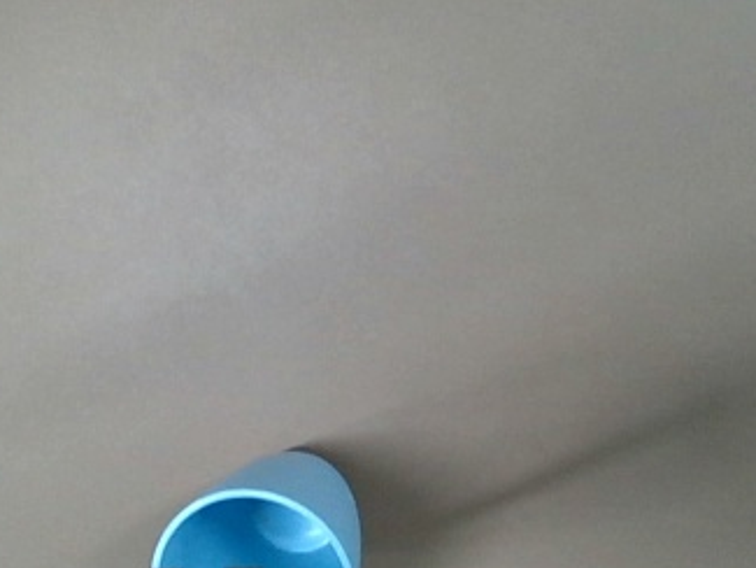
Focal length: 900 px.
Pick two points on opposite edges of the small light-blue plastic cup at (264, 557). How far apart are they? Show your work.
True span ≈ 8.0 cm
Opposite edges: (154, 557), (359, 557)
Span in pixels = 359 - 154 = 205 px
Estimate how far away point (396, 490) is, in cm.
42.6
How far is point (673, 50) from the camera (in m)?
0.385
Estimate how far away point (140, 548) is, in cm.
45.5
